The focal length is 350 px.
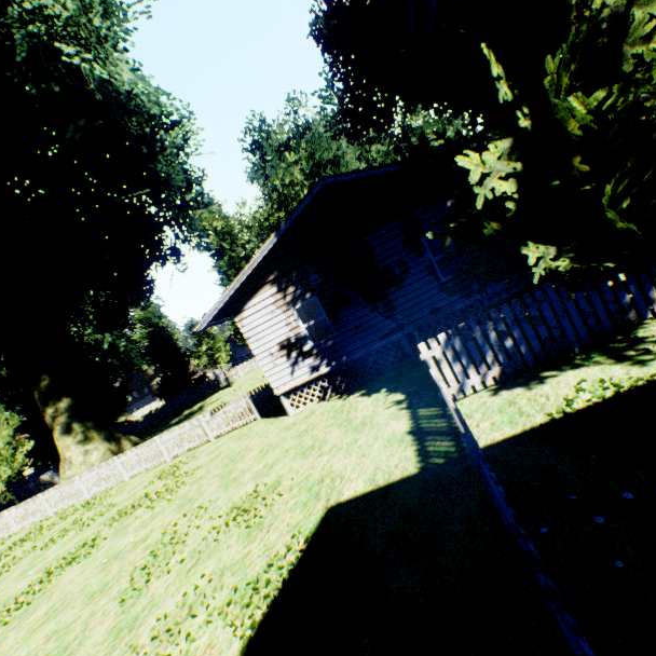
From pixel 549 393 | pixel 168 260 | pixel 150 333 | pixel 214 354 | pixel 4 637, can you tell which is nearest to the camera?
pixel 549 393

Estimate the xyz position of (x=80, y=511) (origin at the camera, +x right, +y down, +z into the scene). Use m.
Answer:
(-10.91, 8.10, 15.47)

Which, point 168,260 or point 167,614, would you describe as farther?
point 168,260

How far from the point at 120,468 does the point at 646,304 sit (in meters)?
20.1

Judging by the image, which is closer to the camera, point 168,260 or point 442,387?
point 442,387

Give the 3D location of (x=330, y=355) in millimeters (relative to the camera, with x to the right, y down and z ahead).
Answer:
(107, 974, 12398)

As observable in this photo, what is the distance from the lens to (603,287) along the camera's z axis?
6.53m

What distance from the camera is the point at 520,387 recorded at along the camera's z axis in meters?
6.61

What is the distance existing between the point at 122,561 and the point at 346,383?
27.2 feet

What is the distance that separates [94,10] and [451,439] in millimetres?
18782

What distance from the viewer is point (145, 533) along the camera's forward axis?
9261 millimetres

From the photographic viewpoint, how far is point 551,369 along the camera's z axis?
263 inches

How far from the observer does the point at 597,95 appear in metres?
4.73

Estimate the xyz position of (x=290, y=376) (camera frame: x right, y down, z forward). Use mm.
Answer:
(-1362, 1756, 12764)

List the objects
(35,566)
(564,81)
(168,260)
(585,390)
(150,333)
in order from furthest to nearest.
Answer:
(150,333) > (168,260) > (35,566) > (585,390) > (564,81)

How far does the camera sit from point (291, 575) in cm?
488

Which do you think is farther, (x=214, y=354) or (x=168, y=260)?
(x=168, y=260)

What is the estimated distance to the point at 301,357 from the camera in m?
12.6

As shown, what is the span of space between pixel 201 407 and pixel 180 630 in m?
29.6

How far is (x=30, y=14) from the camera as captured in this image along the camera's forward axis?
15.3 meters

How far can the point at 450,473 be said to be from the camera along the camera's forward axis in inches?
209

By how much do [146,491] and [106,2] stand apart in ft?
63.4

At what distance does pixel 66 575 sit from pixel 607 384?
520 inches
